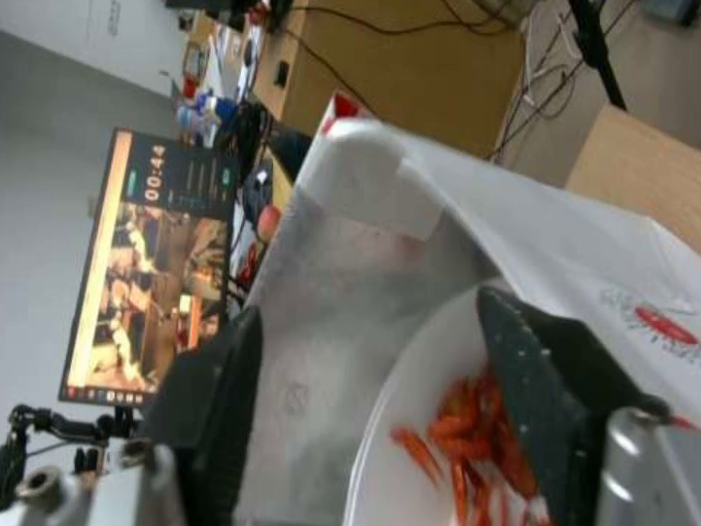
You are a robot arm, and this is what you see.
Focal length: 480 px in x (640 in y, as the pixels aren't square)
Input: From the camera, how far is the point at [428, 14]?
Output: It's roughly 1.62 m from the lens.
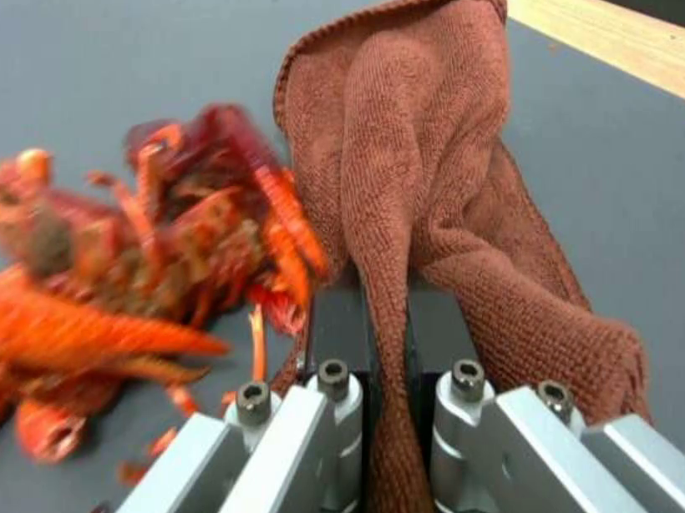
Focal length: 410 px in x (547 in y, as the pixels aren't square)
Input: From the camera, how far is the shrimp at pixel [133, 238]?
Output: It's roughly 0.13 m from the lens.
